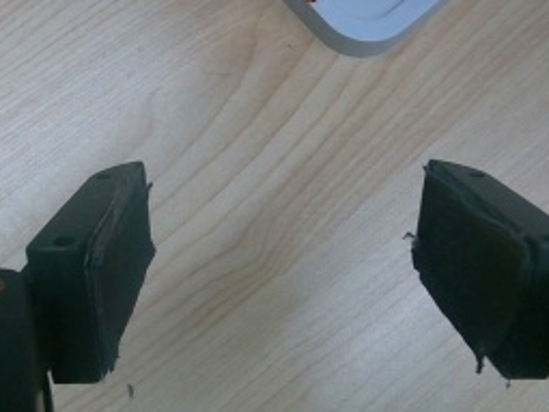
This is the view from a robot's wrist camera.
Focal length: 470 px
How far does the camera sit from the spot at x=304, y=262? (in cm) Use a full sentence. The spot at x=304, y=262 lies at roughly 17.5 cm from the camera.
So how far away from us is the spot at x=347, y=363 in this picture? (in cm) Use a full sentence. In camera coordinates, the spot at x=347, y=363 has a depth of 17.1 cm.
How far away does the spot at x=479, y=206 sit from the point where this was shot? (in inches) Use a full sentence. The spot at x=479, y=206 has a depth from the camera of 3.6 in.
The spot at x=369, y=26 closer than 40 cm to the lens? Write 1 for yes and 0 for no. 1
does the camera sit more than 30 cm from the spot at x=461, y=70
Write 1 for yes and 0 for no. 0
